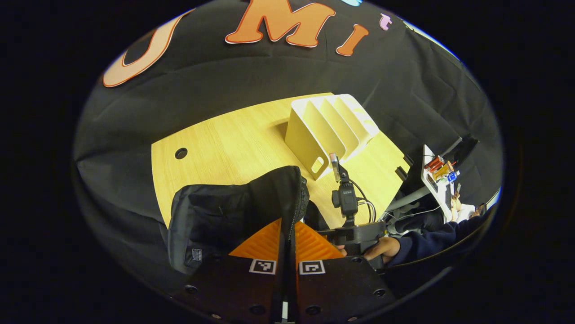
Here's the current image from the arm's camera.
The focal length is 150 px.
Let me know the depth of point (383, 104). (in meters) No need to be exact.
roughly 0.80 meters

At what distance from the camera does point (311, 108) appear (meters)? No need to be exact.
roughly 0.47 meters

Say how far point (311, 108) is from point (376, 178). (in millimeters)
roughly 441 millimeters

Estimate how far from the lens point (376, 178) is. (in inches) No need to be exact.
roughly 22 inches

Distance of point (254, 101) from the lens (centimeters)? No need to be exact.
roughly 64 centimeters

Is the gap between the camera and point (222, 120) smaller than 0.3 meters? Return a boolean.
false

